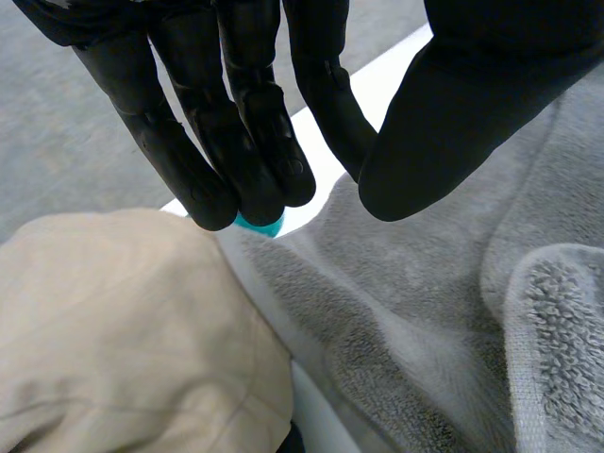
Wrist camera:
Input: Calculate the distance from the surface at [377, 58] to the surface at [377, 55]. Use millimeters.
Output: 6 mm
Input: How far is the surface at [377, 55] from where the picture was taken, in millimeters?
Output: 763 mm
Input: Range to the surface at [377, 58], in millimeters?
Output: 763 mm
